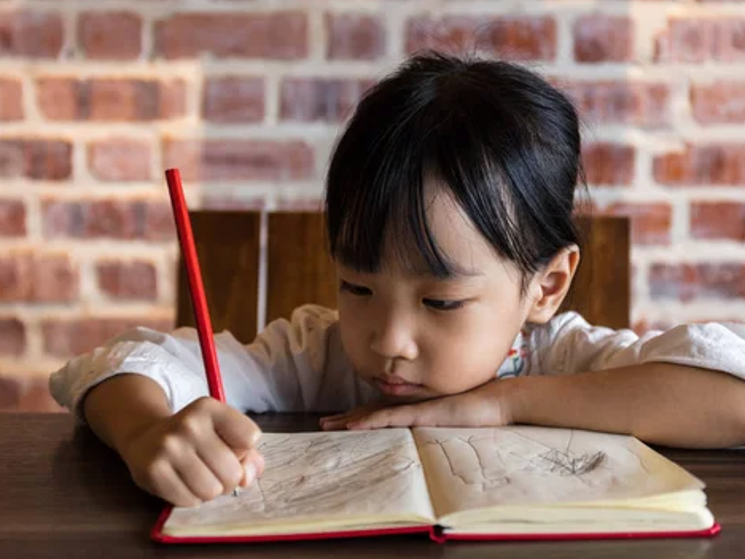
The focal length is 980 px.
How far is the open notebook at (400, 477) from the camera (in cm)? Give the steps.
Edges: (164, 513), (708, 498)
Real span ≈ 31.3 cm
Span in the image = √((708 - 164)² + (513 - 498)²) = 544 px
Distance from the camera = focal length × real span / span in the image = 980 × 31.3 / 544 = 56.4 cm
